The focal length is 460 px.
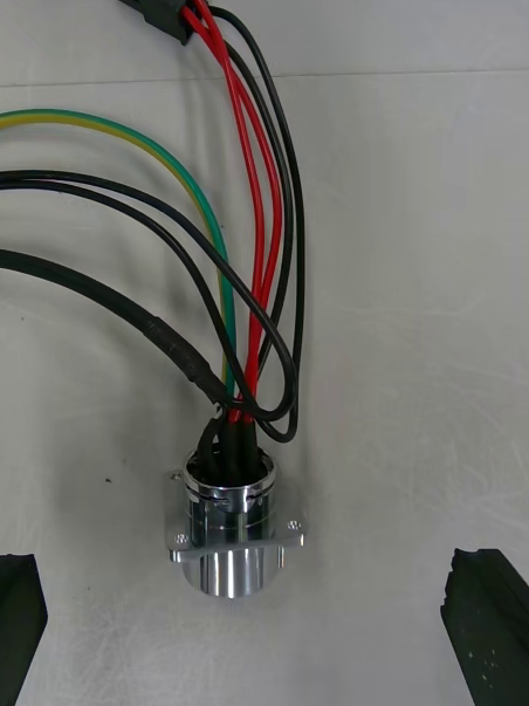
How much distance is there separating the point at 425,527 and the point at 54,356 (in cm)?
11.0

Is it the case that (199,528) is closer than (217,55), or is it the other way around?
(199,528)

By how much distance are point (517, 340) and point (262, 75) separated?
103mm

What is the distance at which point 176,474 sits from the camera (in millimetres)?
119

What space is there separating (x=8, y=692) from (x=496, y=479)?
0.420 feet

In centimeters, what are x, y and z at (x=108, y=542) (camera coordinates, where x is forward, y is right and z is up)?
(11.6, -4.0, -4.9)

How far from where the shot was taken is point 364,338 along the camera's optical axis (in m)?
0.127

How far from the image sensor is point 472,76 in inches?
5.27

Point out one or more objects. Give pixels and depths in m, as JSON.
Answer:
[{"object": "harness", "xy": [226, 449], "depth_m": 0.103}]

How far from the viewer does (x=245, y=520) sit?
98 mm

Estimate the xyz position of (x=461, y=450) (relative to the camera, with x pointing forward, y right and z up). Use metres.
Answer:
(0.128, 0.055, -0.027)

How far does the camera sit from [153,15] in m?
0.122

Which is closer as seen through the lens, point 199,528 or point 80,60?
point 199,528

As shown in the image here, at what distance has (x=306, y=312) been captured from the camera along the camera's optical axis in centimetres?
12.5

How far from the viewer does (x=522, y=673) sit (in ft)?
0.246

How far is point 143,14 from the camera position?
0.404 feet

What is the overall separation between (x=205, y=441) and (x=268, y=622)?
0.055 m

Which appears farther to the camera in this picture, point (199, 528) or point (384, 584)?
point (384, 584)
